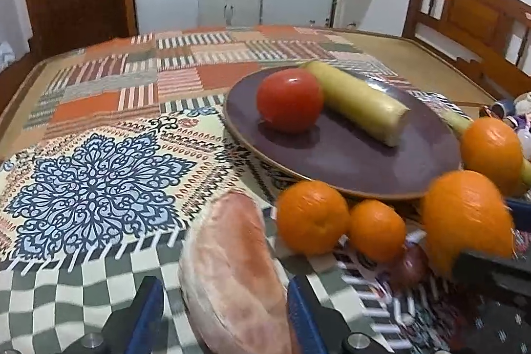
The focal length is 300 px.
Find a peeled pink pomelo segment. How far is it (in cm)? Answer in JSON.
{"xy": [238, 283], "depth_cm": 12.1}
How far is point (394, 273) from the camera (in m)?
0.13
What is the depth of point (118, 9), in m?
1.96
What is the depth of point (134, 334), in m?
0.08
